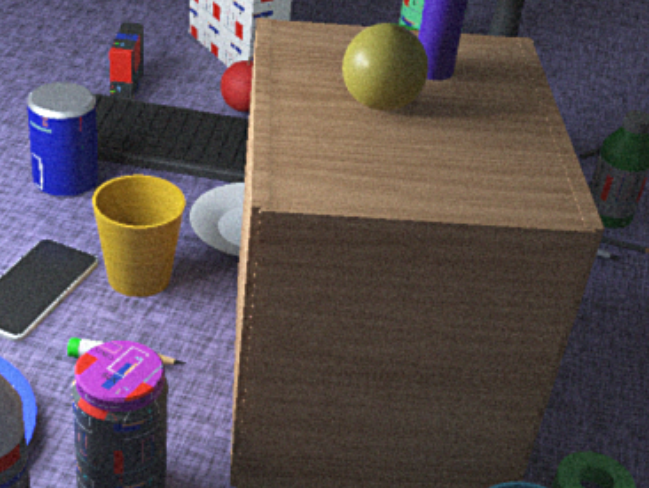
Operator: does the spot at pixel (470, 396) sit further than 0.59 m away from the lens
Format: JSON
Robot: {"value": true}
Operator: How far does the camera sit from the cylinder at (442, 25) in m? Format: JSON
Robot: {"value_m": 0.921}
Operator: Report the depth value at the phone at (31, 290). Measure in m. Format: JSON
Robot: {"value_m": 1.113}
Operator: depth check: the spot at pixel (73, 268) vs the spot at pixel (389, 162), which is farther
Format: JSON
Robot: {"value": "spot at pixel (73, 268)"}
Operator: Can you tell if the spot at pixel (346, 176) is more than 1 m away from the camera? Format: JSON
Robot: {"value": false}
